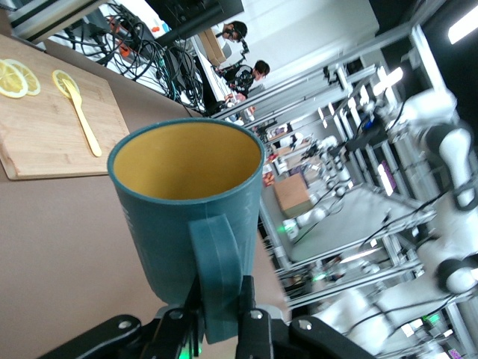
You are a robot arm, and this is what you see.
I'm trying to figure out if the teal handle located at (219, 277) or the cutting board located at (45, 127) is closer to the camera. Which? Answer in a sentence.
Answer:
Comparing the teal handle located at (219, 277) with the cutting board located at (45, 127), the nearer to the camera is the teal handle.
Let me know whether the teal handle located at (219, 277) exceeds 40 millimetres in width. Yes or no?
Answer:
no
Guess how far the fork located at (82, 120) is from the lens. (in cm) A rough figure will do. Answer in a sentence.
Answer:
The fork located at (82, 120) sits 55 centimetres from the camera.
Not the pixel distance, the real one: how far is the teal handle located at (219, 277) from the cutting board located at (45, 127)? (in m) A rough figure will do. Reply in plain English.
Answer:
Straight-line distance, the teal handle located at (219, 277) to the cutting board located at (45, 127): 0.48 metres.
